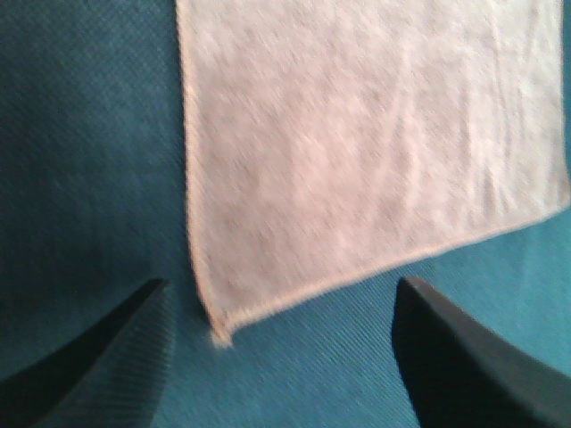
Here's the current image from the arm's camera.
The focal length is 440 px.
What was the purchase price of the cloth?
The photo cannot show that.
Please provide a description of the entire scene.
A light pinkish-beige cloth with a stitched or raised border lies on a dark blue-green surface, with one of its corners pointing towards the bottom of the view. Two dark, blurred gripper fingers extend into the picture from the lower left and lower right. The cloth shows some soft creases towards the right.
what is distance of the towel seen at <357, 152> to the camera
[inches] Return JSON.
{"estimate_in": 7.9}
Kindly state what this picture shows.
The picture shows a pale pinkish cloth lying on a dark blue-green surface, with two dark gripper fingers near the lower edge.
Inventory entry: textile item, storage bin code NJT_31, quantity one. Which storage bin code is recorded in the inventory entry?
NJT_31
